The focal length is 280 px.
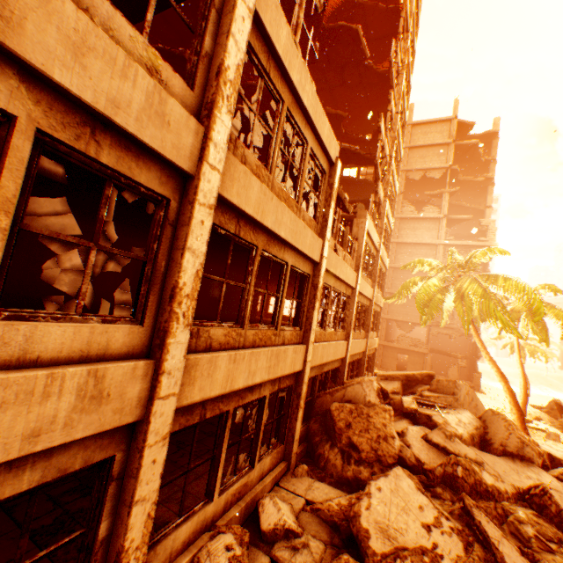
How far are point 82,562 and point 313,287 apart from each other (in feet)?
21.3

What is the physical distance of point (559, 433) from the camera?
15461 millimetres

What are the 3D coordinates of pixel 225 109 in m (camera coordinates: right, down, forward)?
(-0.77, -2.36, 3.87)

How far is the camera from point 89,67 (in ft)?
7.96

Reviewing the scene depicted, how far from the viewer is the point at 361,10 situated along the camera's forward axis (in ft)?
59.6

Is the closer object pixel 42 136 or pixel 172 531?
pixel 42 136

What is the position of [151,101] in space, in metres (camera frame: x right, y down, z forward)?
(-1.37, -1.90, 2.97)

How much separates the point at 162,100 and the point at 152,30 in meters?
13.1

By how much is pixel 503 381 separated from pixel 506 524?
495 inches

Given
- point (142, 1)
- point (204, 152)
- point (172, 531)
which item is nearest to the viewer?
point (204, 152)

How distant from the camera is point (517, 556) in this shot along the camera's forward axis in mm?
4684

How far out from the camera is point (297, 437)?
7.74 m

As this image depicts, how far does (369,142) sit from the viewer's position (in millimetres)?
21703

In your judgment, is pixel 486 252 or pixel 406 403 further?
pixel 486 252

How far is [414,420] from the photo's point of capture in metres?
9.64

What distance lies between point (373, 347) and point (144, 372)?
18.4m

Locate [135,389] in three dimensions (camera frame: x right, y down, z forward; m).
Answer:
(-1.64, 1.21, 3.15)

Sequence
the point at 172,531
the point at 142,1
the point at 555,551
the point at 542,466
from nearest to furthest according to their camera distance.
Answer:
1. the point at 172,531
2. the point at 142,1
3. the point at 555,551
4. the point at 542,466

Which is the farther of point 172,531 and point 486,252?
point 486,252

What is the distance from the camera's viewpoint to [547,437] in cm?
1430

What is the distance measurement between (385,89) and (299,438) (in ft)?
75.3

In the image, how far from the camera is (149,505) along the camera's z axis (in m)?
3.41

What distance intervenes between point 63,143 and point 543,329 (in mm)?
29247
